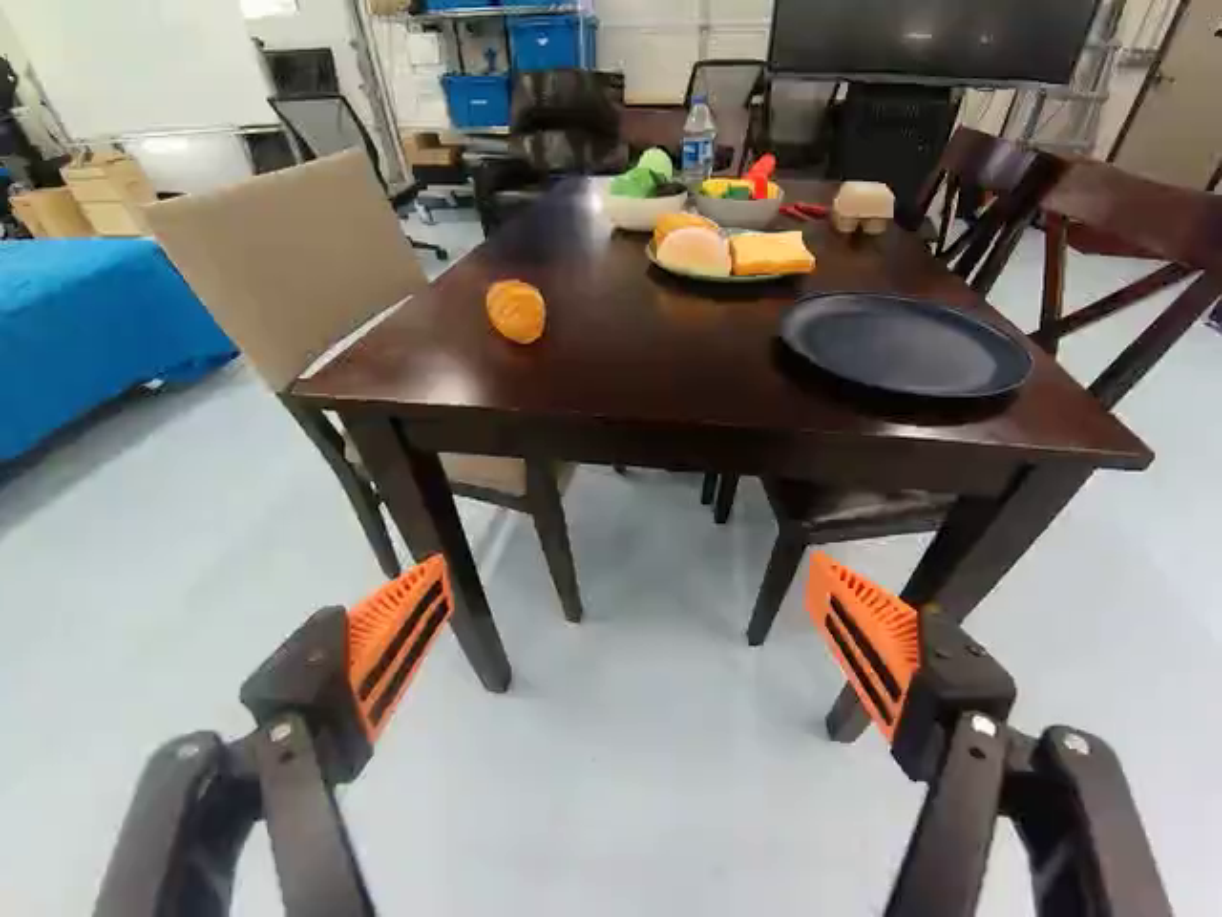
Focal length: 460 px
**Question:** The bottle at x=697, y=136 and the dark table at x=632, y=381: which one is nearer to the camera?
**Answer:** The dark table.

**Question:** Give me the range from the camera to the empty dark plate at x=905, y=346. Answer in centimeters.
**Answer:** Around 51 cm.

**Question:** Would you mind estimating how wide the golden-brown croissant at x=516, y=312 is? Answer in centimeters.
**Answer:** Around 7 cm.

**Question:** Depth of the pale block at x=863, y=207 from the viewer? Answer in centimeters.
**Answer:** Around 83 cm.

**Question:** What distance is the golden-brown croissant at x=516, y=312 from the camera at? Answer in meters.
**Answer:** Around 0.51 m.

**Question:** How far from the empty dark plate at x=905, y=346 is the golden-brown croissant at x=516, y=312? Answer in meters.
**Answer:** Around 0.44 m.

